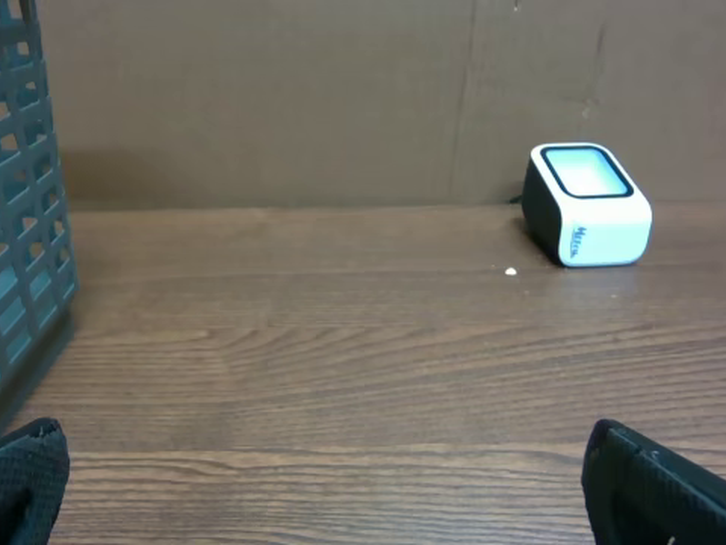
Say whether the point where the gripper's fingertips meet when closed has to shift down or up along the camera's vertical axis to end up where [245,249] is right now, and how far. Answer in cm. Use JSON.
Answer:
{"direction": "up", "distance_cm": 5.9}

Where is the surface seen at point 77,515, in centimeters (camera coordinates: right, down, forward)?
(-15.7, 13.4, 25.4)

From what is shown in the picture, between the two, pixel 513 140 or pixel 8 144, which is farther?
pixel 513 140

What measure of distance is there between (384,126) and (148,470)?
17.69 inches

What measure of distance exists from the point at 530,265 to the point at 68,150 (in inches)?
21.75

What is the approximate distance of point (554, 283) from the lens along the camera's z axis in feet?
1.57

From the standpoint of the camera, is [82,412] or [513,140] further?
[513,140]

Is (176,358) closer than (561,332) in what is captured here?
Yes

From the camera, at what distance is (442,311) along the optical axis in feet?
1.43

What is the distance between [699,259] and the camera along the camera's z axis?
1.729 ft

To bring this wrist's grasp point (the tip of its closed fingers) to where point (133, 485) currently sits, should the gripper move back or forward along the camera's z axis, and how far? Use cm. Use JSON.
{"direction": "forward", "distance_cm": 17.8}

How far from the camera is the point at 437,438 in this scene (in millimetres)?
315

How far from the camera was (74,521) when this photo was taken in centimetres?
25.2

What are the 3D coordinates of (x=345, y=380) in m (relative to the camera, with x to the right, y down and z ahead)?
(-0.013, 0.078, 0.357)

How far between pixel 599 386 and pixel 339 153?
38.3cm

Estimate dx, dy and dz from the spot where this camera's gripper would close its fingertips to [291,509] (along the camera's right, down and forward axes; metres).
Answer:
(-0.030, 0.097, 0.173)

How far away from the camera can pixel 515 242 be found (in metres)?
0.55

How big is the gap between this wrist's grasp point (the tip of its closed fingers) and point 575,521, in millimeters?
237

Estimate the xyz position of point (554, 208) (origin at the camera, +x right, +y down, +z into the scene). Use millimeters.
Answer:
(184, -62, 494)

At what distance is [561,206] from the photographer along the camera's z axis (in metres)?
0.48

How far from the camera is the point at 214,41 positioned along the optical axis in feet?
1.73

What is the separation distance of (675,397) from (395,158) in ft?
1.25

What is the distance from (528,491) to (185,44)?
533 millimetres

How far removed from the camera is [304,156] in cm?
60.0

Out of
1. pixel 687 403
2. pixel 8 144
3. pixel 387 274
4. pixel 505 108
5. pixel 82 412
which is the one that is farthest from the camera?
pixel 505 108

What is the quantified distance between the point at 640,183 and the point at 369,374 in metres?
0.48

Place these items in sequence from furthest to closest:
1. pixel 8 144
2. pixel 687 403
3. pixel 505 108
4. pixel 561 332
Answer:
pixel 505 108 > pixel 561 332 > pixel 687 403 > pixel 8 144
